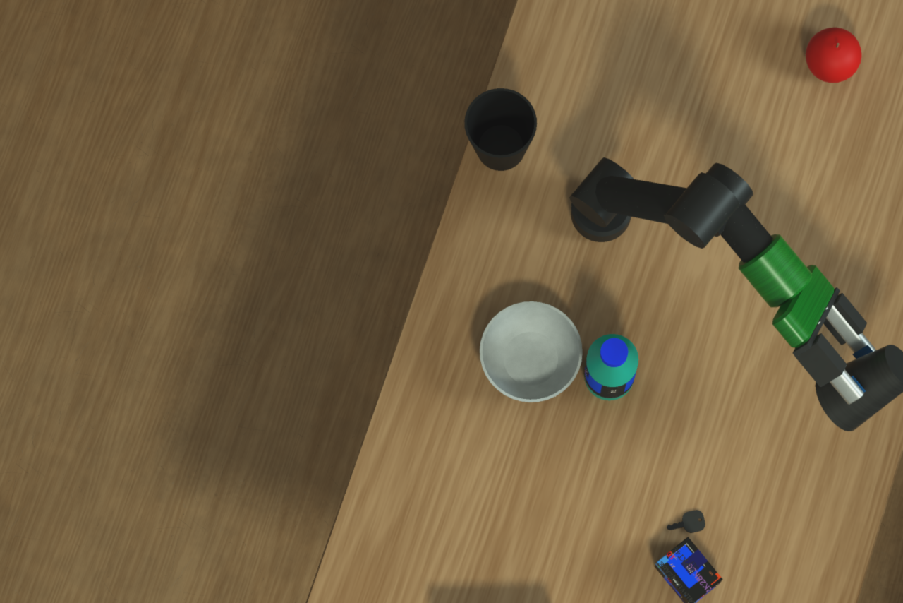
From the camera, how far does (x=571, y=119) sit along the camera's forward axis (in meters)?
2.829

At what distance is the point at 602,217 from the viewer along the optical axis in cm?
268.8

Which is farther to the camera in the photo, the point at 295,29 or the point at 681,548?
the point at 295,29

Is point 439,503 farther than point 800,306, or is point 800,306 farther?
point 439,503

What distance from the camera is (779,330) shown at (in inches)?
99.68

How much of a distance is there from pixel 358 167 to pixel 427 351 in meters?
0.768

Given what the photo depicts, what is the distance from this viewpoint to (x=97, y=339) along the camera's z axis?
344.0 centimetres

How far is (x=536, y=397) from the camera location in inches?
107.48

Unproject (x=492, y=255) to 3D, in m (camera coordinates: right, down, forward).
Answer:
(0.047, -0.054, 2.794)

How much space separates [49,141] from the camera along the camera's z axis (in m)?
3.508

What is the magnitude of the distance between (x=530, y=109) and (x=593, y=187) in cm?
12.4

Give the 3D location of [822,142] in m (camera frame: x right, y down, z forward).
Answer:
(0.434, -0.186, 2.816)

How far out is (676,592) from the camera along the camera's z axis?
2693mm

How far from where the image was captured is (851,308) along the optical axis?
2.620 metres

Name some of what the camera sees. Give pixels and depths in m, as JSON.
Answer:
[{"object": "bowl", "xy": [530, 351], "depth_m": 2.764}]

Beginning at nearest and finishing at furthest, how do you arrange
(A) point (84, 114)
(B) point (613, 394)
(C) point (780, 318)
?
(C) point (780, 318) → (B) point (613, 394) → (A) point (84, 114)

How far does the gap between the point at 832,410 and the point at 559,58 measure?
1.825ft

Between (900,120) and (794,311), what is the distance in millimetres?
399
